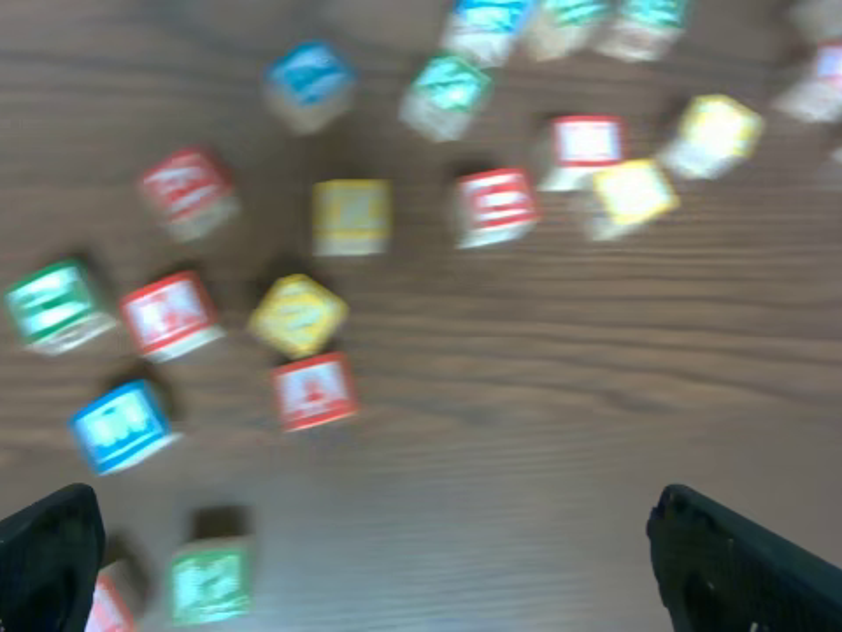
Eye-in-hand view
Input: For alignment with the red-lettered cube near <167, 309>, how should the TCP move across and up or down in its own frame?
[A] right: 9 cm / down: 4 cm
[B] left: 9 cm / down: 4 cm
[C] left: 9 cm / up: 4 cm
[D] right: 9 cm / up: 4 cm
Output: [B]
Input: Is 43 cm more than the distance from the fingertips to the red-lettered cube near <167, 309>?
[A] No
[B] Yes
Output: [B]
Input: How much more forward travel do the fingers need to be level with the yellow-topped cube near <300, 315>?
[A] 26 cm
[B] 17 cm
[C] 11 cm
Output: [B]
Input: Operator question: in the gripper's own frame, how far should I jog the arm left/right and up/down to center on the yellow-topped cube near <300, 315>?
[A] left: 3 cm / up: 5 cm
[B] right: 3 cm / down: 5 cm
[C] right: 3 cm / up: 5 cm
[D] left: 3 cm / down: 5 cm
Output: [D]
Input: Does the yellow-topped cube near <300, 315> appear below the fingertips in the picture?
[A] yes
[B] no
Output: [B]
